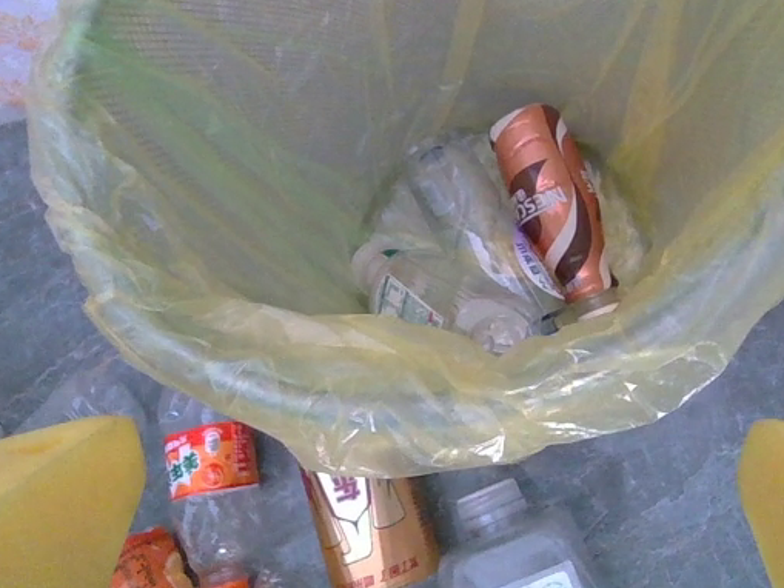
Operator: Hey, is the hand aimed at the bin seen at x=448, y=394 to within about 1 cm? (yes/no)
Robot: No.
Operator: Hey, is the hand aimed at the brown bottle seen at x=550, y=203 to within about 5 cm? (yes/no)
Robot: No.
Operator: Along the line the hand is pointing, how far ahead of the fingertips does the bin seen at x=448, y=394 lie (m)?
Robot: Approx. 0.042 m.
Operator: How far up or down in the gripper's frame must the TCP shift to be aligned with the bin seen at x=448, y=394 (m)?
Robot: Down by 0.028 m.
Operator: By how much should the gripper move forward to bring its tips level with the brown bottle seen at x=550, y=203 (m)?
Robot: Approx. 0.295 m.
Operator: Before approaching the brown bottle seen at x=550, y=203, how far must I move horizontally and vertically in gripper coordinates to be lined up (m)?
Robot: Right by 0.073 m, down by 0.093 m.
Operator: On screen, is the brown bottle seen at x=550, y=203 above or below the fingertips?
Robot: Above.
